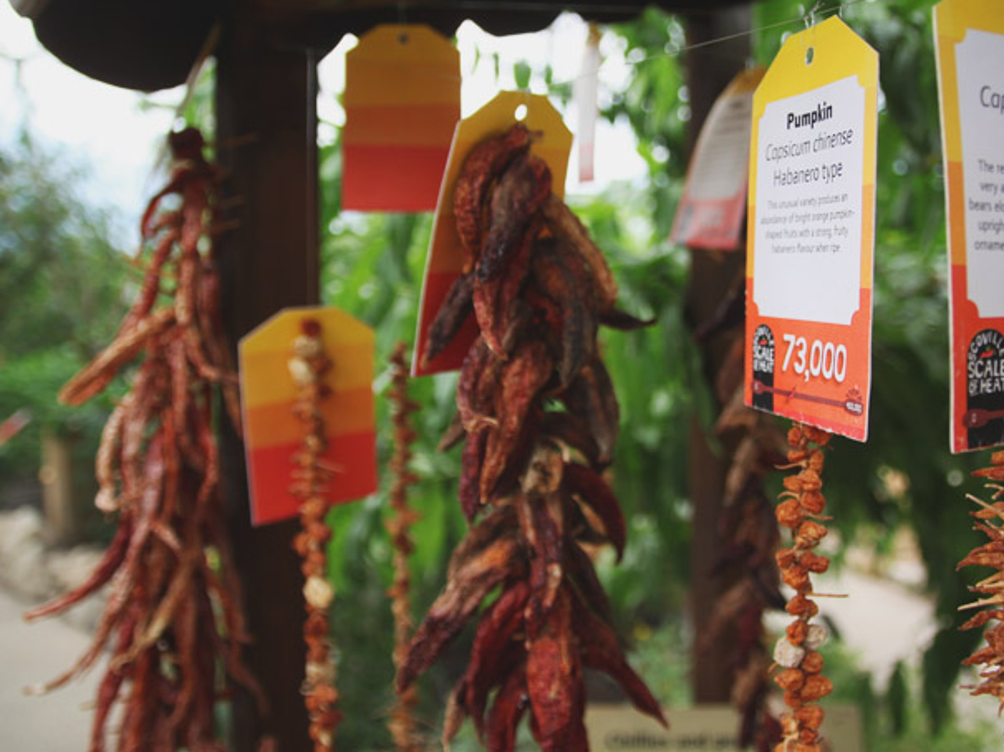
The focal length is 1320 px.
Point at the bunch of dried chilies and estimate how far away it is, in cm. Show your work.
Location: (527, 462)
Edge pixels: (517, 125), (542, 746)
Span in pixels = √((542 - 517)² + (746 - 125)²) = 622 px
True span ≈ 40.9 cm
Depth = focal length · true span / span in pixels = 1320 · 40.9 / 622 = 86.8 cm
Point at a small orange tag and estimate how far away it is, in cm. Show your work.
Location: (444, 217)
Edge pixels: (411, 373), (527, 95)
Span in pixels = √((527 - 411)² + (373 - 95)²) = 301 px
True span ≈ 20.5 cm
Depth = focal length · true span / span in pixels = 1320 · 20.5 / 301 = 89.9 cm
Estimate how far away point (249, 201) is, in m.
1.108
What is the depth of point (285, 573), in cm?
113.0
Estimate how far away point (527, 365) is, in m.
0.851
